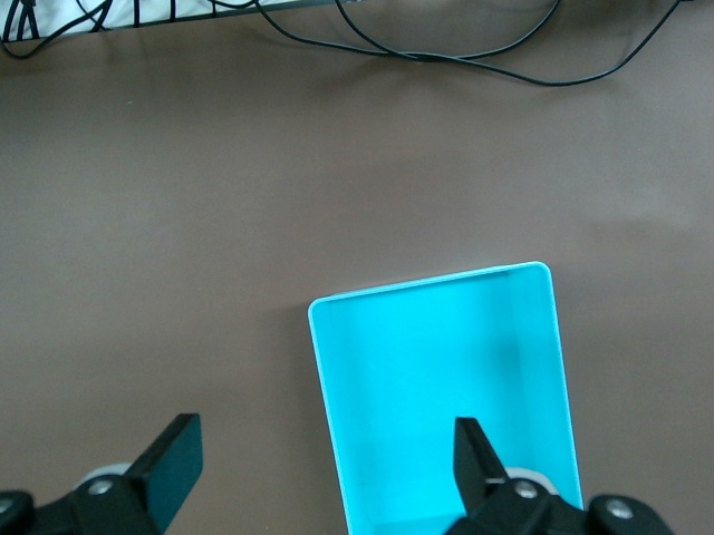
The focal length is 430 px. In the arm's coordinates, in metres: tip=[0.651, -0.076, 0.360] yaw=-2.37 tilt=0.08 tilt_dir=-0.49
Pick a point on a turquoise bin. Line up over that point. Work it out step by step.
Turquoise bin: at (415, 356)
Going straight down, the gripper lands at: (355, 307)
Gap right in the image ≈ 0.072 m
Gap up in the image ≈ -0.060 m
Image right, in the arm's axes = (cos(yaw), sin(yaw)) = (cos(-2.37), sin(-2.37)) = (-0.717, -0.697)
Image up, in the arm's axes = (-sin(yaw), cos(yaw)) = (0.697, -0.717)
Move = gap right × image right + gap up × image up = 0.072 × (-0.717, -0.697) + (-0.060) × (0.697, -0.717) = (-0.093, -0.007) m
Target = tip + move = (0.651, -0.076) + (-0.093, -0.007) = (0.558, -0.083) m
Length of the move = √((-0.093)² + (-0.007)²) = 0.093 m
Lined up before moving (within 0.02 m)? 0.093 ≥ 0.02, so no
